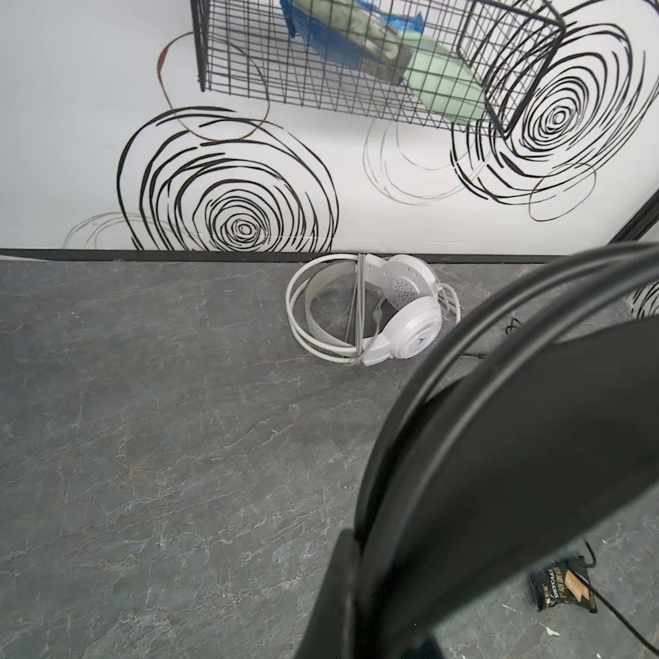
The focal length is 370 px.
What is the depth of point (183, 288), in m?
0.531
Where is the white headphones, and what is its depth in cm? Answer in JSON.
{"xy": [405, 278], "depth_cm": 53.5}
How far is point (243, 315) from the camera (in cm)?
53.0
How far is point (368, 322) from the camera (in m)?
0.573
